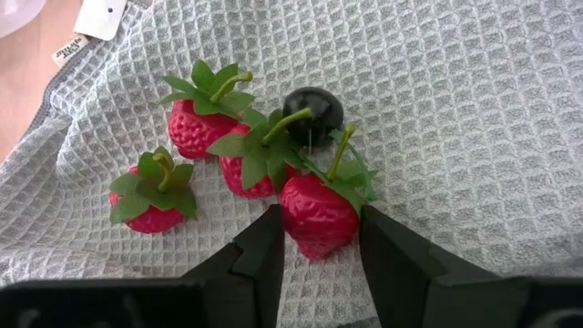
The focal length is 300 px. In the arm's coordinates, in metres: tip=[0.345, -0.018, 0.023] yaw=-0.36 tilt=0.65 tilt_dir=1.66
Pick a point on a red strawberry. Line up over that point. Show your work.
Red strawberry: at (321, 218)
Going straight down, the gripper lands at: (321, 218)
Error right in the picture ~ 0.004 m
Error up in the picture ~ -0.001 m
Picture right, in the arm's axes = (cos(yaw), sin(yaw)) = (cos(-0.36), sin(-0.36)) = (0.936, -0.352)
Picture up, in the arm's axes = (-sin(yaw), cos(yaw)) = (0.352, 0.936)
Move = error right * picture right + error up * picture up = 0.004 * (0.936, -0.352) + (-0.001) * (0.352, 0.936) = (0.003, -0.002) m
Target = tip + move = (0.345, -0.018) + (0.003, -0.002) = (0.348, -0.020) m
Distance to move = sqrt(0.003**2 + (-0.002)**2) = 0.004 m
Lined up to begin with (within 0.02 m)? 0.004 < 0.02, so yes
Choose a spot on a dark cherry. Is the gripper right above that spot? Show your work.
Dark cherry: at (312, 97)
Going straight down, the gripper lands at: (321, 218)
Error right in the picture ~ -0.001 m
Error up in the picture ~ 0.046 m
Picture right, in the arm's axes = (cos(yaw), sin(yaw)) = (cos(-0.36), sin(-0.36)) = (0.936, -0.352)
Picture up, in the arm's axes = (-sin(yaw), cos(yaw)) = (0.352, 0.936)
Move = error right * picture right + error up * picture up = -0.001 * (0.936, -0.352) + 0.046 * (0.352, 0.936) = (0.015, 0.043) m
Target = tip + move = (0.345, -0.018) + (0.015, 0.043) = (0.360, 0.025) m
Distance to move = sqrt(0.015**2 + 0.043**2) = 0.046 m
Lined up (within 0.02 m)? 0.046 >= 0.02, so no
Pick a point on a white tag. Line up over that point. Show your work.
White tag: at (66, 53)
Going straight down, the gripper lands at: (321, 218)
Error right in the picture ~ -0.165 m
Error up in the picture ~ 0.107 m
Picture right, in the arm's axes = (cos(yaw), sin(yaw)) = (cos(-0.36), sin(-0.36)) = (0.936, -0.352)
Picture up, in the arm's axes = (-sin(yaw), cos(yaw)) = (0.352, 0.936)
Move = error right * picture right + error up * picture up = -0.165 * (0.936, -0.352) + 0.107 * (0.352, 0.936) = (-0.117, 0.158) m
Target = tip + move = (0.345, -0.018) + (-0.117, 0.158) = (0.228, 0.140) m
Distance to move = sqrt((-0.117)**2 + 0.158**2) = 0.197 m
Lined up to begin with (within 0.02 m)? 0.197 >= 0.02, so no
